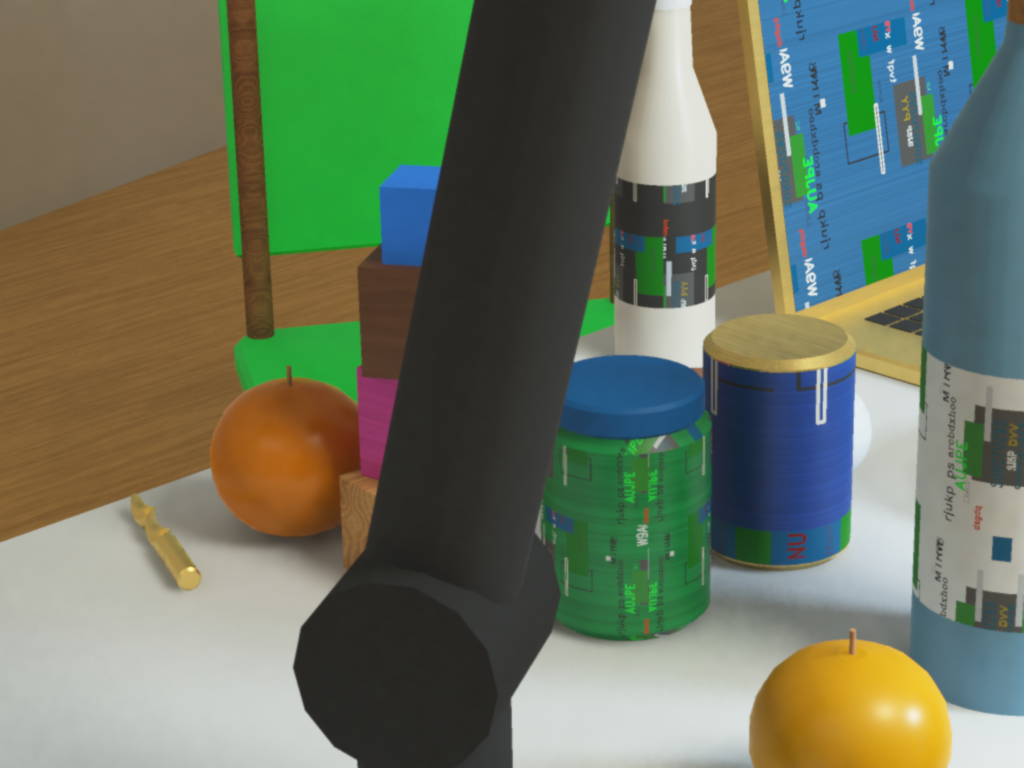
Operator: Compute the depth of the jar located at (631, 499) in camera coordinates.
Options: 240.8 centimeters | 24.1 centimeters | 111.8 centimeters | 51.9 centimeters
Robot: 111.8 centimeters
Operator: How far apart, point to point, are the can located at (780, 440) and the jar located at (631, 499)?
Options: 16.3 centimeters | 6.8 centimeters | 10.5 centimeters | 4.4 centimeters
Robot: 10.5 centimeters
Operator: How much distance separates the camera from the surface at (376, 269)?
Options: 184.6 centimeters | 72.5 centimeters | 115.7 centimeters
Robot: 115.7 centimeters
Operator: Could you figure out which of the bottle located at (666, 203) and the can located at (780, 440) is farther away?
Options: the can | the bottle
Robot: the bottle
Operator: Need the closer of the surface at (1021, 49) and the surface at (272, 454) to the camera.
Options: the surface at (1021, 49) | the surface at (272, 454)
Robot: the surface at (1021, 49)
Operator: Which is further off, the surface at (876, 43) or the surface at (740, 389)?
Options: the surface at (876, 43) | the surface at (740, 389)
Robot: the surface at (876, 43)
